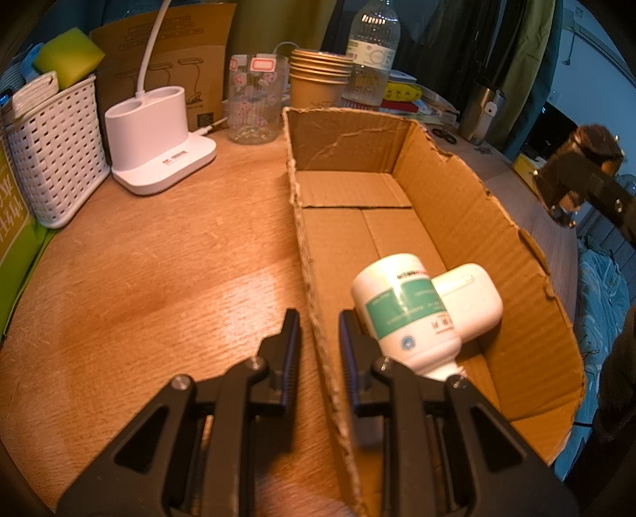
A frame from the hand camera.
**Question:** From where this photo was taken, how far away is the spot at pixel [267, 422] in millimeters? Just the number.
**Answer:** 95

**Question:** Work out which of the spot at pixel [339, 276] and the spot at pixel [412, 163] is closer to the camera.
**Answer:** spot at pixel [339, 276]

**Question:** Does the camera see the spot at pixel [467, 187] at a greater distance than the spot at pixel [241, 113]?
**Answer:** No

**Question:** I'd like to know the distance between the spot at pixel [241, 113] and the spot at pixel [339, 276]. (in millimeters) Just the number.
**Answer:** 200

